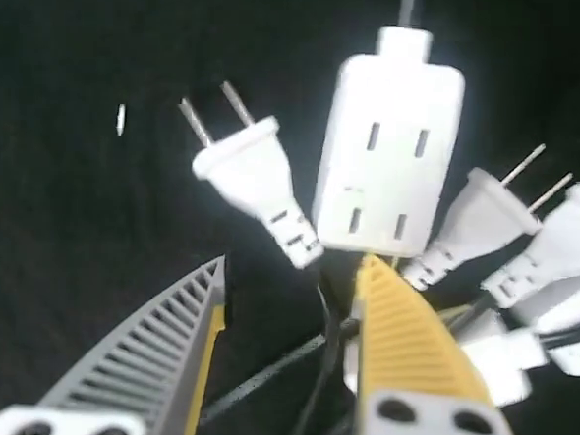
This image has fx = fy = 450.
When you look at this picture and think about how far things are from the camera, which would you say is nearer, the spot at pixel <62, 370> or the spot at pixel <200, 184>? Reply in plain English.
Of the spot at pixel <62, 370> and the spot at pixel <200, 184>, the one in front from the camera's view is the spot at pixel <200, 184>.
nearer the camera? the loose two-prong plug near <253, 174> or the spot at pixel <480, 396>
Reply in plain English.
Weighing the loose two-prong plug near <253, 174> against the spot at pixel <480, 396> for camera distance, the nearer is the spot at pixel <480, 396>.
Which one is deeper in the image, the white outlet block near <389, 166> or the spot at pixel <162, 208>? Reply in plain English.
Given the spot at pixel <162, 208> and the white outlet block near <389, 166>, the farther one from the lens is the spot at pixel <162, 208>.
What's the range from the camera to the spot at pixel <57, 316>? In cm, please. Reply in plain English.
The spot at pixel <57, 316> appears at a camera distance of 14.4 cm.
From the camera, how far is the spot at pixel <550, 112>? In cm, please. Reply in plain English.
Measured from the camera, the spot at pixel <550, 112> is 12.0 cm away.
What is the depth value of the spot at pixel <389, 31>? In cm, please. Reply in plain English.
The range from the camera to the spot at pixel <389, 31> is 9.9 cm.
How far off is the loose two-prong plug near <253, 174> from the white outlet block near <389, 166>? In cm, please. Reply in plain English.
A string stretched from the white outlet block near <389, 166> to the loose two-prong plug near <253, 174> would measure 3.4 cm.
